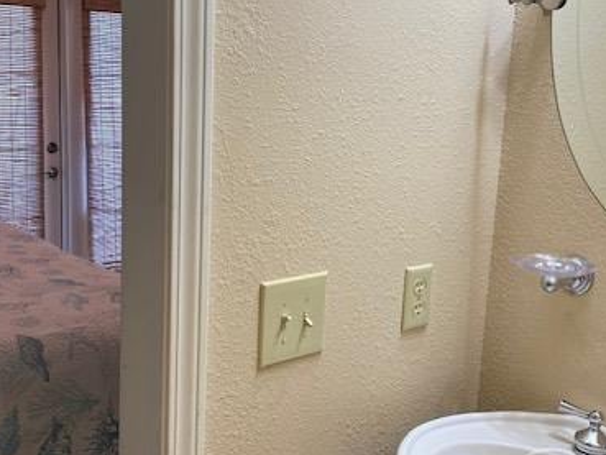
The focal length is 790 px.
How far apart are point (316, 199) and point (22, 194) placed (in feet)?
12.1

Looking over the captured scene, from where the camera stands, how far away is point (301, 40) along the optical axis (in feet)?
3.08

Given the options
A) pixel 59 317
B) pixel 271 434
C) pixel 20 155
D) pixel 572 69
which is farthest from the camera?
pixel 20 155

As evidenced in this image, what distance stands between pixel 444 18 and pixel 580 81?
229mm

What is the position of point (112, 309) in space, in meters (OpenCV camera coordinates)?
(-0.50, 0.22, 2.05)

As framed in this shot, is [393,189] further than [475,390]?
No

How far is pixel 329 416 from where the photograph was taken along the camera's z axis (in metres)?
1.09

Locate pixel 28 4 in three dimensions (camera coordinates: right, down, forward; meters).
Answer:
(-1.47, -1.20, 4.14)

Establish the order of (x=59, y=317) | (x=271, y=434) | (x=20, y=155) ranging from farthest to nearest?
(x=20, y=155) → (x=59, y=317) → (x=271, y=434)

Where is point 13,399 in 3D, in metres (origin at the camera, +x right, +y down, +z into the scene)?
(-0.64, 0.38, 1.68)

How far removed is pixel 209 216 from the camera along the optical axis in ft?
2.85

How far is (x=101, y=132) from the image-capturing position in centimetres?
453

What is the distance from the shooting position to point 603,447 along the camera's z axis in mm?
1120

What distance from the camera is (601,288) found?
1.19 m

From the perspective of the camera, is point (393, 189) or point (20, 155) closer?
point (393, 189)

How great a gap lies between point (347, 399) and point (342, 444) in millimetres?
65

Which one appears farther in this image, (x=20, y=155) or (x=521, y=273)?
(x=20, y=155)

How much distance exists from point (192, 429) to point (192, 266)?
0.20 m

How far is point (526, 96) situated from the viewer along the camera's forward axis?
1250mm

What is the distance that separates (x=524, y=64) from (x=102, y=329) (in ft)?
3.83

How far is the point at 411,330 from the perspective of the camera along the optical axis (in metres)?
1.21

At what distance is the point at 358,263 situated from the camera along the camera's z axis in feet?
3.56

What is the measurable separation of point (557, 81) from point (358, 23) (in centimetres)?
36
